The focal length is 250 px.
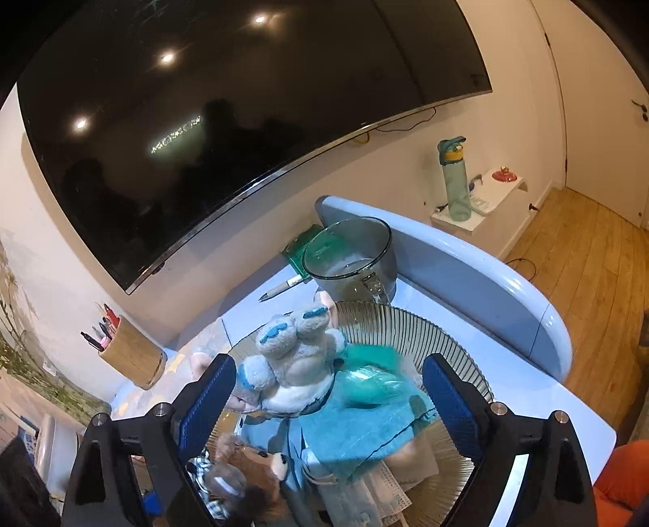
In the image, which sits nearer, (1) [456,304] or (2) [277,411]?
(2) [277,411]

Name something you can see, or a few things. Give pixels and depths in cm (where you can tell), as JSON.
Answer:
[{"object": "plate", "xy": [438, 337], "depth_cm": 17.3}, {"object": "teal cloth", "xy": [357, 430], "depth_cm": 14.5}, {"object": "pen", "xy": [284, 288], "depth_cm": 40.2}, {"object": "bunny", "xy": [292, 365], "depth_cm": 16.9}, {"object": "glass mug", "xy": [353, 256]}, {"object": "teal wrapped sponge", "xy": [369, 381], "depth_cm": 16.5}]

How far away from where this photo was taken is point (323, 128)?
32.1cm

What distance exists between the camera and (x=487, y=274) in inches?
7.31

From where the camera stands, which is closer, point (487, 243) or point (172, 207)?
point (172, 207)

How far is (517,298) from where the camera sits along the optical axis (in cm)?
16.5

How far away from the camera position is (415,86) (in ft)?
1.14

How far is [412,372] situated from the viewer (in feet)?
0.61

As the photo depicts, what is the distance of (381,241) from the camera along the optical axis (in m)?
0.29

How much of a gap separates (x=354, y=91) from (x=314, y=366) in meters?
0.40

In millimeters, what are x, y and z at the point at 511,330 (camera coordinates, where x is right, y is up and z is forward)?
(175, -42, 188)

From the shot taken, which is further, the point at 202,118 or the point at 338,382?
the point at 202,118

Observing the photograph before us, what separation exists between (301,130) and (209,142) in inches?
5.19

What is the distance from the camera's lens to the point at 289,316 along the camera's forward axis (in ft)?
0.51

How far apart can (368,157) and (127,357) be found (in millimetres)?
618

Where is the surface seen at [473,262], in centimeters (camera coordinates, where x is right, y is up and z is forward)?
(13.2, 2.2, 19.6)

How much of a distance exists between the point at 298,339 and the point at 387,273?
13.8cm

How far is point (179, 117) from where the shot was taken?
0.723ft
